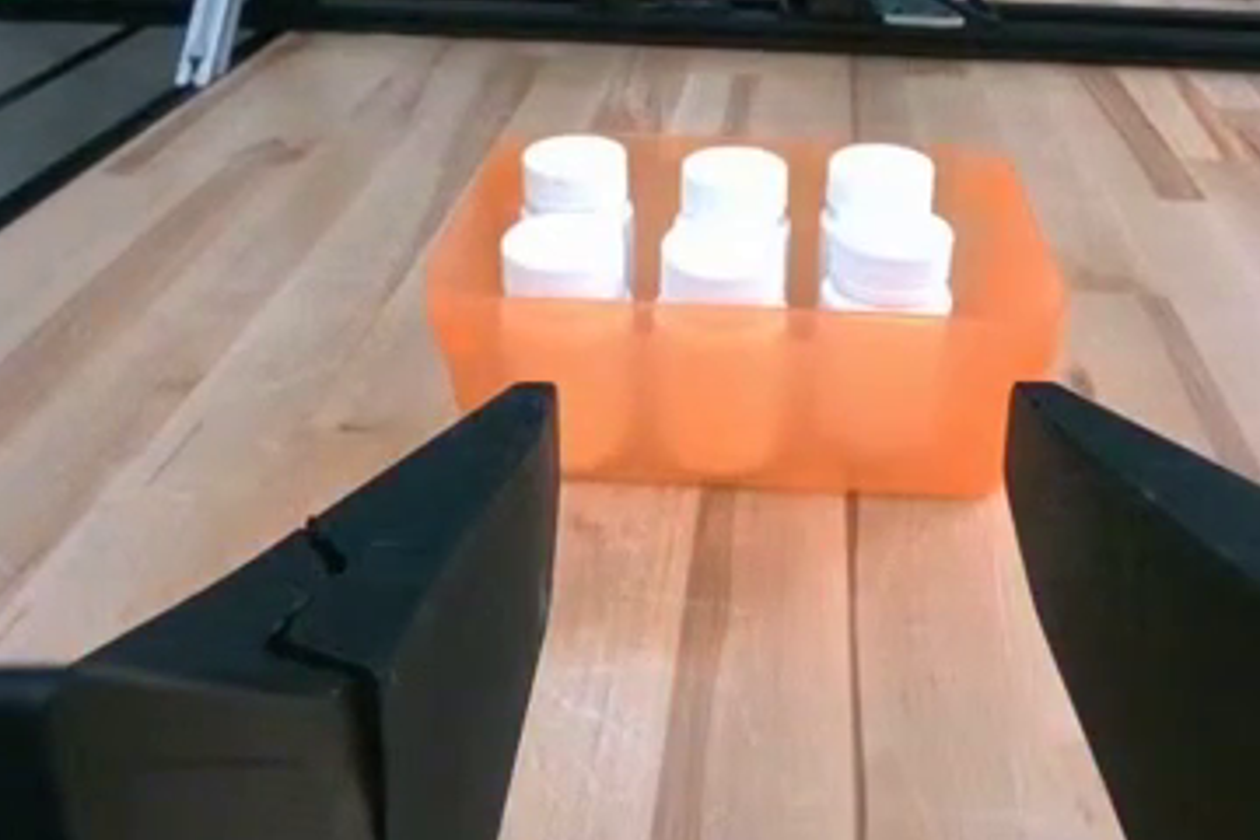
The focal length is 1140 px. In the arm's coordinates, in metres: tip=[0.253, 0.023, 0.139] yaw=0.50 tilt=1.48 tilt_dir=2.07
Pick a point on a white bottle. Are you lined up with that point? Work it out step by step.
White bottle: pixel (572, 166)
Spot straight below the gripper: below the image
Error right in the image ≈ -0.052 m
Error up in the image ≈ 0.232 m
Image right, in the arm's axes = (cos(yaw), sin(yaw)) = (cos(0.50), sin(0.50)) = (0.878, 0.479)
Image up, in the arm's axes = (-sin(yaw), cos(yaw)) = (-0.479, 0.878)
Move = error right · image right + error up · image up = -0.052 · (0.878, 0.479) + 0.232 · (-0.479, 0.878) = (-0.157, 0.179) m
New position = tip + move = (0.253, 0.023) + (-0.157, 0.179) = (0.096, 0.202) m
Length of the move = √((-0.157)² + 0.179²) = 0.238 m
Lined up (within 0.02 m)? 0.238 ≥ 0.02, so no
